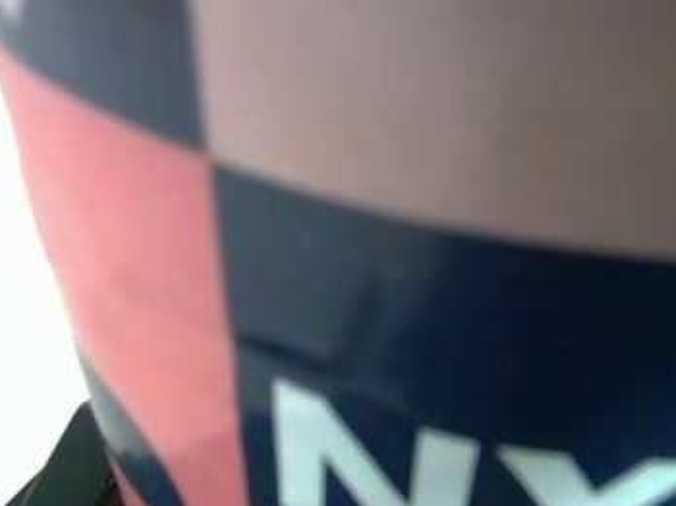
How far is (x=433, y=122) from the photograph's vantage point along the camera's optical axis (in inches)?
1.34

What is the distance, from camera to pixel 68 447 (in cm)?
6.9

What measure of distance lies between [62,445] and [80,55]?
4.2 centimetres

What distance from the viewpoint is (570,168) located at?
0.111 feet

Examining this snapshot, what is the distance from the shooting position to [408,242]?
1.45 inches

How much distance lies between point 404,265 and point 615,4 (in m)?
0.015

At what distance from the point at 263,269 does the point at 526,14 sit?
18 mm

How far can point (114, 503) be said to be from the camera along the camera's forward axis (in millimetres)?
64

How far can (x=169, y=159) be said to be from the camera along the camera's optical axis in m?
0.040

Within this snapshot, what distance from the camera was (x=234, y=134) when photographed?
0.037 m

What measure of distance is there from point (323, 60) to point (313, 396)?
0.019m

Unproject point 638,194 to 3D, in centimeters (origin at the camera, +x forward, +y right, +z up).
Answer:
(3.4, 1.4, 0.3)

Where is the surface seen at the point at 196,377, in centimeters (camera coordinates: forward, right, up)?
(4.7, -0.9, -0.8)

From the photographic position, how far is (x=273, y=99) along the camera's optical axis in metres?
0.036

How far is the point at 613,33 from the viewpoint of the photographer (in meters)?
0.031

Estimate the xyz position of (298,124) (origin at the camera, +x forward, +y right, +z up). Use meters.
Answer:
(0.036, -0.002, 0.006)
